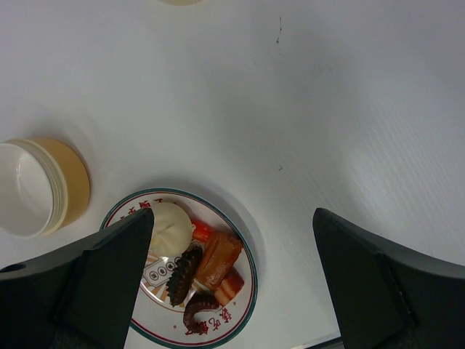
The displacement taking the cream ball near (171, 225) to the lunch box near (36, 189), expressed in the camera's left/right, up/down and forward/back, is 19.1 cm to the left, 3.3 cm up and 7.9 cm forward.
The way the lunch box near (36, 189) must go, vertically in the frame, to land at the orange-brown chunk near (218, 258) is down.
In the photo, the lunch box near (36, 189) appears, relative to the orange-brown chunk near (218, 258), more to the left.
